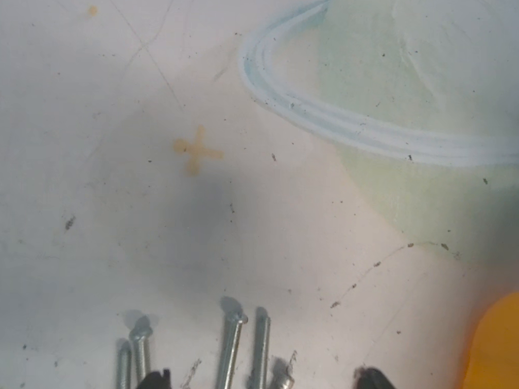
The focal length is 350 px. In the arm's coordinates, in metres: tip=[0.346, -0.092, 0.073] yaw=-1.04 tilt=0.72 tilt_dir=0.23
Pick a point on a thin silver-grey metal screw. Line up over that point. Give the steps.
Thin silver-grey metal screw: pixel (234, 318)
Where the gripper would land: (227, 330)
Gap right in the image ≈ 0.003 m
Gap up in the image ≈ 0.005 m
Image right, in the arm's axes = (cos(yaw), sin(yaw)) = (cos(-1.04), sin(-1.04)) = (0.506, -0.862)
Image up, in the arm's axes = (-sin(yaw), cos(yaw)) = (0.862, 0.506)
Move = gap right × image right + gap up × image up = 0.003 × (0.506, -0.862) + 0.005 × (0.862, 0.506) = (0.006, 0.000) m
Goal = tip + move = (0.346, -0.092) + (0.006, 0.000) = (0.352, -0.092) m
Distance to move = √(0.006² + 0.000²) = 0.006 m
Lined up to begin with (within 0.02 m)? 0.006 < 0.02, so yes
